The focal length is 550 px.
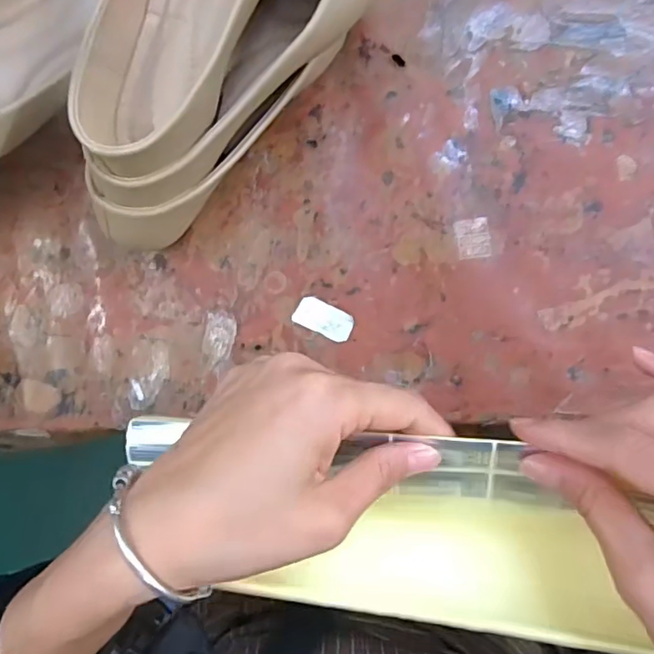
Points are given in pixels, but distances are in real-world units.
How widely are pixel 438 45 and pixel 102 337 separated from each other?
305 mm

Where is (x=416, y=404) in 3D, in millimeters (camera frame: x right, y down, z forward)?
(35, 31, 217)

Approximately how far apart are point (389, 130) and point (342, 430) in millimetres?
241

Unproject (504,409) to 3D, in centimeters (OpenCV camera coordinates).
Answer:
(11.6, 5.4, 36.0)

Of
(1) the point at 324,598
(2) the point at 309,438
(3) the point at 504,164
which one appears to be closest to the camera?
(2) the point at 309,438

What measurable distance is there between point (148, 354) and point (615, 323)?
31.5 cm

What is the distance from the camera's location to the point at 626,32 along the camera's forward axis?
1.159ft

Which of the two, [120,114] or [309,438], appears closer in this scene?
[309,438]

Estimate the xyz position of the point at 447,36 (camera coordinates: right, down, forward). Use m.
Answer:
(0.080, -0.194, 0.361)

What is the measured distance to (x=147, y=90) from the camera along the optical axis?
1.002 feet

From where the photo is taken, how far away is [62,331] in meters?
0.389

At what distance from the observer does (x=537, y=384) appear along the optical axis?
35.9 cm

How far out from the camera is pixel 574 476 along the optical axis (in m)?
0.210

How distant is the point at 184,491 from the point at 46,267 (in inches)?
10.55

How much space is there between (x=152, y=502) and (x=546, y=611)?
0.578ft

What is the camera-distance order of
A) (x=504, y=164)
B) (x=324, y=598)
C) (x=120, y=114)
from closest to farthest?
(x=324, y=598) → (x=120, y=114) → (x=504, y=164)

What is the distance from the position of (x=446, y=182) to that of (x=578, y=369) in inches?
5.90

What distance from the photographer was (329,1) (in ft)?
0.918

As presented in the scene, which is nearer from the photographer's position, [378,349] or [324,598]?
[324,598]

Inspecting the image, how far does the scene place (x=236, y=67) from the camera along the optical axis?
0.325 meters

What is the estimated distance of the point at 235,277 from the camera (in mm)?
379

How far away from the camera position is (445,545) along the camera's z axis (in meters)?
0.266

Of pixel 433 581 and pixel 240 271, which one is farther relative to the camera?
pixel 240 271
